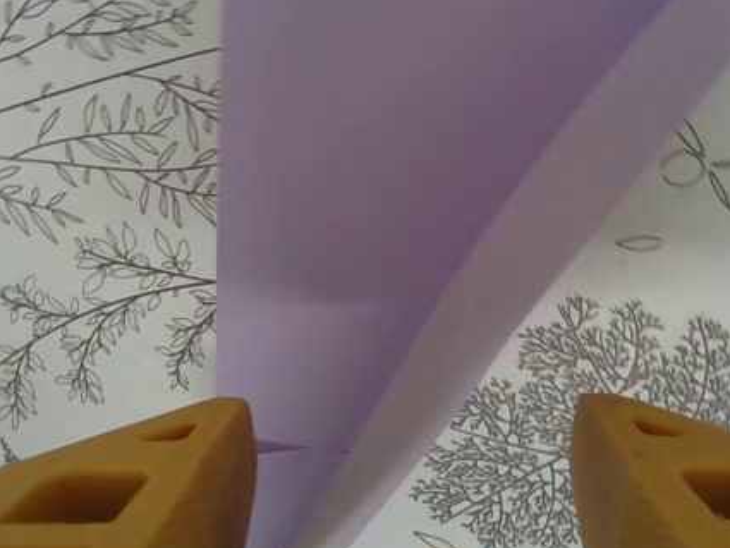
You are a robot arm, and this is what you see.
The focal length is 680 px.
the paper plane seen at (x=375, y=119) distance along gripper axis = 1.8 in
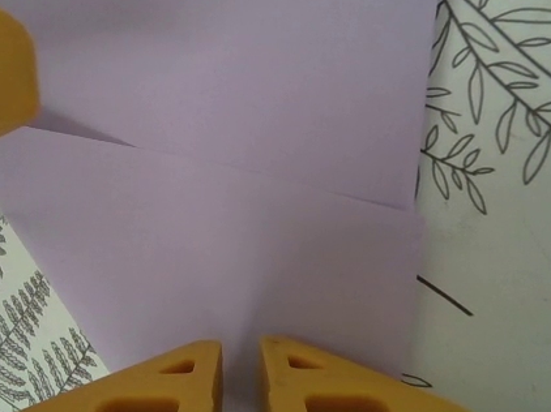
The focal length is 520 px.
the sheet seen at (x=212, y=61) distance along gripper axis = 0.9 in
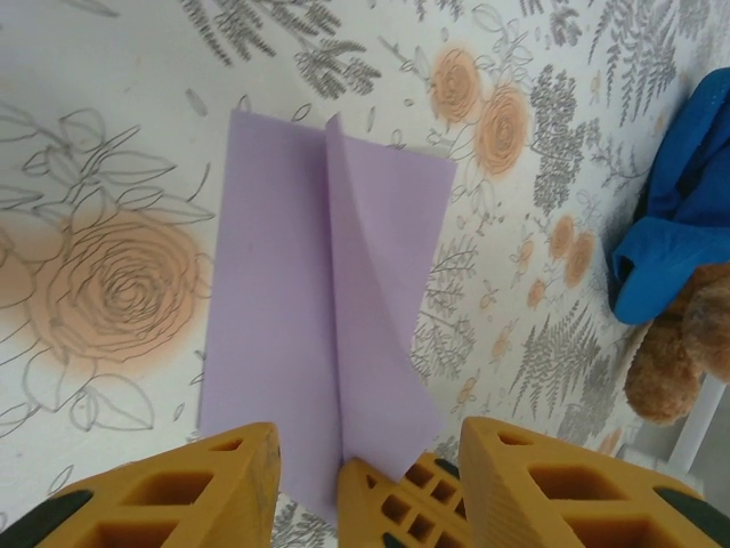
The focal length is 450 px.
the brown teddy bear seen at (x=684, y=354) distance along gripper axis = 11.1 in
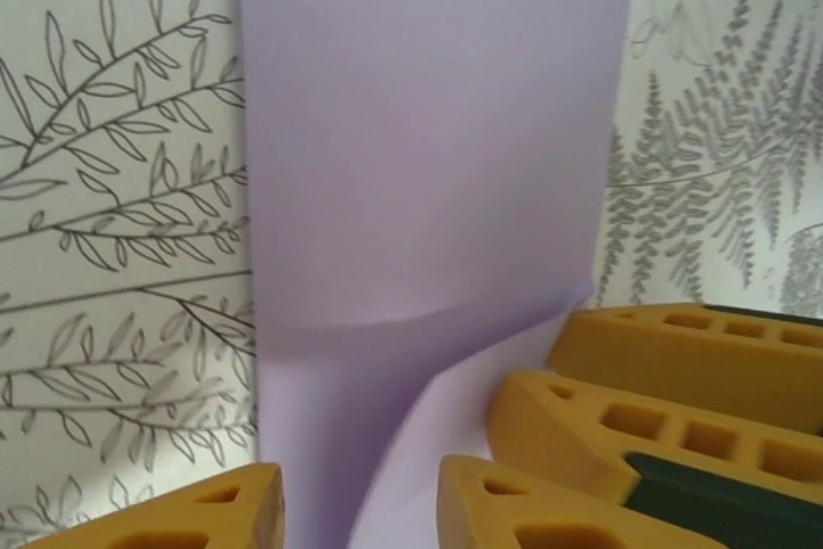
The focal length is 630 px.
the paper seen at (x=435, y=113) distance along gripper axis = 1.9 in
